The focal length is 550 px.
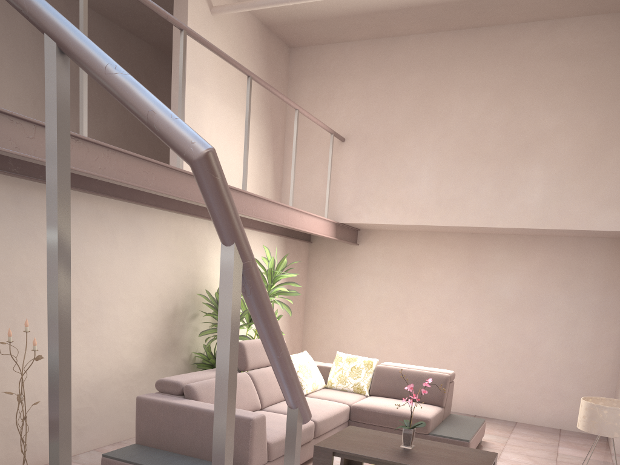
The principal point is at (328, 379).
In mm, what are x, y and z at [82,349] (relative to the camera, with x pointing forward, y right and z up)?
(4305, -1929, 236)

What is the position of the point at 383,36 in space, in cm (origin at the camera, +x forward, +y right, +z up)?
(612, 61, 383)

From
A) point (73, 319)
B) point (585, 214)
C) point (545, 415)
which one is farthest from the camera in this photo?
point (545, 415)

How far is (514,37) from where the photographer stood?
5.64 metres

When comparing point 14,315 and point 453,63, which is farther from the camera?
point 453,63

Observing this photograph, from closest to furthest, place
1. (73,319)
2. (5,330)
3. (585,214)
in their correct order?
(5,330)
(73,319)
(585,214)

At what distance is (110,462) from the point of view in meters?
3.72

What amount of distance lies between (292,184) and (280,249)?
1.41 metres

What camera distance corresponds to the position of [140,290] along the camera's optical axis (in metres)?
4.79

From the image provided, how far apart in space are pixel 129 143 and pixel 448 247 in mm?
4157

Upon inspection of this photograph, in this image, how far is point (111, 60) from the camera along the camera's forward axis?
959 mm

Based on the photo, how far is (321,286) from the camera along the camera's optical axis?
7599 mm

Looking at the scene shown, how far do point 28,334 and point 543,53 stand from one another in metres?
5.48

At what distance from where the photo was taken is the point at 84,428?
4.43 m

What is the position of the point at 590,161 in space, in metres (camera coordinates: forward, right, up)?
(5.50, 2.63, 2.18)

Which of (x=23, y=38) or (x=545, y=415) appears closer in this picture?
(x=23, y=38)

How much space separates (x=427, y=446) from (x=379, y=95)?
170 inches

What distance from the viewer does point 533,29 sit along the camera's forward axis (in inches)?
219

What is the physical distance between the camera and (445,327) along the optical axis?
6977mm

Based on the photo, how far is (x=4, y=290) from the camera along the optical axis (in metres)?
3.65

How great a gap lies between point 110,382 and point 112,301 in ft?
2.24

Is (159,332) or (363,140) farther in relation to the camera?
(363,140)

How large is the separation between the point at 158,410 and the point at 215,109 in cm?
334
